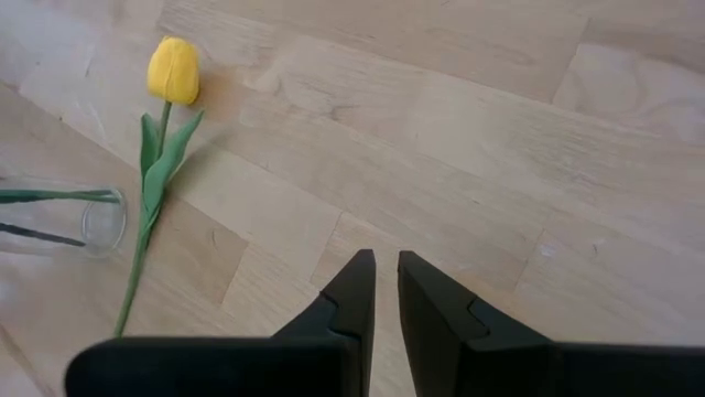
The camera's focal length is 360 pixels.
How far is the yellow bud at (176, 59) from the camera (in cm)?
24.6
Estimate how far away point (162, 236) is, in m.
0.26
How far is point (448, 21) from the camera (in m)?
0.21
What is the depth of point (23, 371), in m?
0.30
